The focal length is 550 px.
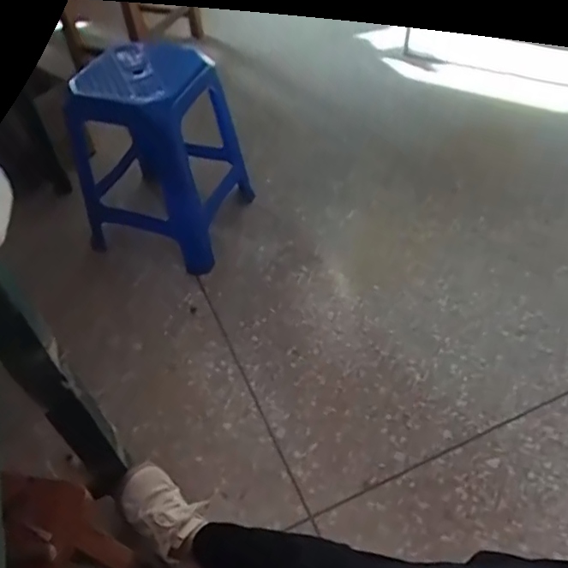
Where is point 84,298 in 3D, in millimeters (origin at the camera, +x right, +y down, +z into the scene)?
(-492, 36, 1355)

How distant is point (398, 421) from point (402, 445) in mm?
49

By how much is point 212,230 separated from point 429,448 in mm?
841

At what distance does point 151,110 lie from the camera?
1.207m

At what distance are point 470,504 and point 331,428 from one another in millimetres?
289

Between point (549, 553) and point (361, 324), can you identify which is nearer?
point (549, 553)

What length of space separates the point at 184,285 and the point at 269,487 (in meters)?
0.610

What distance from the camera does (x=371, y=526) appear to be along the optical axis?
978 millimetres

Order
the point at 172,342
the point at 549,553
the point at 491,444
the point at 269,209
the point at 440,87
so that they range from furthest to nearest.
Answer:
the point at 440,87
the point at 269,209
the point at 172,342
the point at 491,444
the point at 549,553

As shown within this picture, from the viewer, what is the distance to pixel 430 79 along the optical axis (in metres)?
2.164

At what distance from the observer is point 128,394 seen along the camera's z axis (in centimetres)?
117.6

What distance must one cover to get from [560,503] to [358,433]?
376 mm

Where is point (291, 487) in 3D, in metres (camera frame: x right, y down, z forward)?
(0.015, 0.386, 1.040)

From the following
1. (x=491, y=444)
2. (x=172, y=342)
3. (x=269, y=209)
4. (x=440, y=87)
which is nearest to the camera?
(x=491, y=444)

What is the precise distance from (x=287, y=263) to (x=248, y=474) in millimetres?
569

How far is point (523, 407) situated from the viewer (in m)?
1.104

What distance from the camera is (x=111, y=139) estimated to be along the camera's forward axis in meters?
1.730

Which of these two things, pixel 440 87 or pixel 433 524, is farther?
pixel 440 87

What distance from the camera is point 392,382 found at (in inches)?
45.58

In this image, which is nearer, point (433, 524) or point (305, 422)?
point (433, 524)

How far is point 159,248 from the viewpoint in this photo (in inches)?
56.78

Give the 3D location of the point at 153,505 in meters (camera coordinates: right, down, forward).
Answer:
(-0.214, 0.364, 0.904)

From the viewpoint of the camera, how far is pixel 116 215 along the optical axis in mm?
1457
